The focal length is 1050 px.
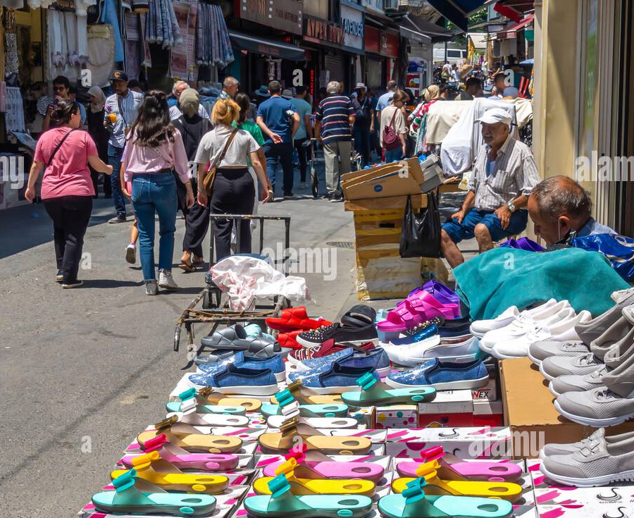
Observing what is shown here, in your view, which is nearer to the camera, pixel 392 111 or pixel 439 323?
pixel 439 323

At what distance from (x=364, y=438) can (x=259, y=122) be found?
12770mm

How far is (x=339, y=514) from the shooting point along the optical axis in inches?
117

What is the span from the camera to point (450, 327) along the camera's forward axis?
194 inches

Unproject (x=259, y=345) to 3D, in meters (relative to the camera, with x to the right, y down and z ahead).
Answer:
(-0.30, 0.45, 5.41)

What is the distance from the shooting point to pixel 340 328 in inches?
212

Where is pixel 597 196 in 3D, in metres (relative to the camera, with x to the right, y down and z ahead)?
(2.37, -0.52, 8.95)

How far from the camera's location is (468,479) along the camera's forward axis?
330 centimetres

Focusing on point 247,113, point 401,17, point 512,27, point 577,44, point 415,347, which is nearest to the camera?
point 415,347

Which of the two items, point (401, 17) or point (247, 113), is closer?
point (247, 113)

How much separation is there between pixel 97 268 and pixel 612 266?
6905 millimetres

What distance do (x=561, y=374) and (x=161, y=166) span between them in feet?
20.2

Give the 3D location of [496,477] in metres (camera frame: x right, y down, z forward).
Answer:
(0.57, 0.69, 3.29)

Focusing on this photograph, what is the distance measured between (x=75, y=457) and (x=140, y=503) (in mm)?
2405

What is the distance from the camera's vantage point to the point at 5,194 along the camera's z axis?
15.5 metres

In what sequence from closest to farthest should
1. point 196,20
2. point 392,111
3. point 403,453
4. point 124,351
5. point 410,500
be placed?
point 410,500, point 403,453, point 124,351, point 392,111, point 196,20

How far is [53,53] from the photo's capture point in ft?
57.8

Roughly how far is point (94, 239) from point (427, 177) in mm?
5088

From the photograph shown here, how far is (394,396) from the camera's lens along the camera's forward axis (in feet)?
13.3

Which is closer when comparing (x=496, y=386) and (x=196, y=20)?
(x=496, y=386)

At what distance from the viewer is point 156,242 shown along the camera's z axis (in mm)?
12373

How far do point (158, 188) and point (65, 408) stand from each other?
353 cm

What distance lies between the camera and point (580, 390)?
3.58 metres
